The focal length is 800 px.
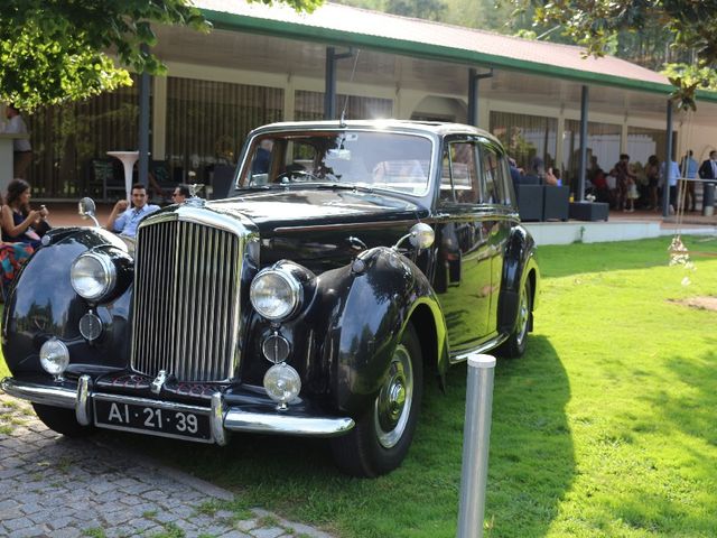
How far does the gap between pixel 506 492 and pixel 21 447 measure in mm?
2620

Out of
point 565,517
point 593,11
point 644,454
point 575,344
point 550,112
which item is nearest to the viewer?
point 565,517

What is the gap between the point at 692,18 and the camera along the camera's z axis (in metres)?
7.38

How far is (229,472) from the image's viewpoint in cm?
409

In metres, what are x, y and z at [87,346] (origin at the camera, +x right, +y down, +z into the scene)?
(-1.40, 0.40, 4.15)

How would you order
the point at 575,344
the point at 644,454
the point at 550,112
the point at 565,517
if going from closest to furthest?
the point at 565,517 → the point at 644,454 → the point at 575,344 → the point at 550,112

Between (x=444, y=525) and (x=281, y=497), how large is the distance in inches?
30.6

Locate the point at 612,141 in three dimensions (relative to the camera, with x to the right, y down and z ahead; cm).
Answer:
(848, -425, 2673)

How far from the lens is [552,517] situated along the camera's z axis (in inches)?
143

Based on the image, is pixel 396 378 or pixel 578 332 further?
pixel 578 332

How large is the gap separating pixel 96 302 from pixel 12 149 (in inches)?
360

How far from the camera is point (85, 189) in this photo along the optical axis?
16.3 meters

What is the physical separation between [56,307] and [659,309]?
6774 mm

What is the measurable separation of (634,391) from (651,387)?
0.66ft

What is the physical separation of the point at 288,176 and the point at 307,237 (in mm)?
1336

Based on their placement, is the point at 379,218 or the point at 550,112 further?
the point at 550,112

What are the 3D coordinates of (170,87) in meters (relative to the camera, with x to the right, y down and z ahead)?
(-3.93, -3.79, 16.77)

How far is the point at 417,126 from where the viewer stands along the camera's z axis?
207 inches

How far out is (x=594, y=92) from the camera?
1958cm

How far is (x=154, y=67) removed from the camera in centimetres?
586

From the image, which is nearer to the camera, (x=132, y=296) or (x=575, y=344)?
(x=132, y=296)

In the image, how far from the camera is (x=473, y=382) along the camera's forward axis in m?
2.52

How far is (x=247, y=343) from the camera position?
3.81 metres
